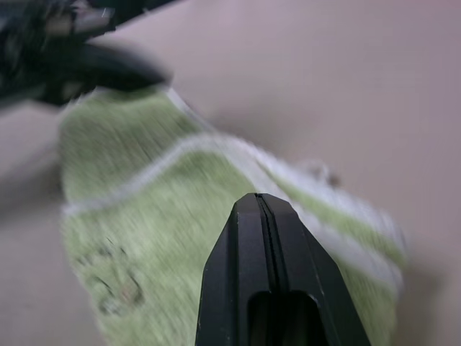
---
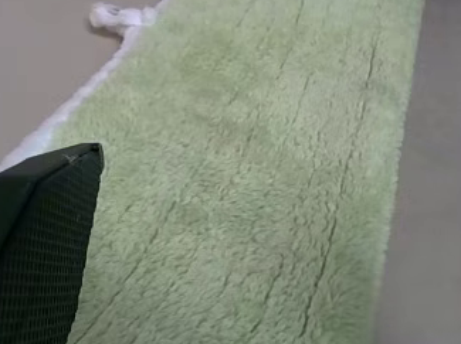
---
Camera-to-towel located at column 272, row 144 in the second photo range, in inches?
7.4 inches or so.
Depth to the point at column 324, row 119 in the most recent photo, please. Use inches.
Looks like 8.0 inches.
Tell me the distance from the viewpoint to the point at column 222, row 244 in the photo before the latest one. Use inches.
It's 2.8 inches away.
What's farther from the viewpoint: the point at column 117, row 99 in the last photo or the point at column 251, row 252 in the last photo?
The point at column 117, row 99 in the last photo, it's more distant.
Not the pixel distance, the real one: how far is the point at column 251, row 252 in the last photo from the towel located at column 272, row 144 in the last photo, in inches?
approx 1.8 inches
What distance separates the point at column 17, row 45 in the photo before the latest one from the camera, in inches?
I'd say 6.2 inches.
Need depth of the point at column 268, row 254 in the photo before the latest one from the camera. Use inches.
Around 2.6 inches.
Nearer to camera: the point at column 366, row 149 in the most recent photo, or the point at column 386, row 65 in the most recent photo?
Should be the point at column 366, row 149 in the most recent photo.
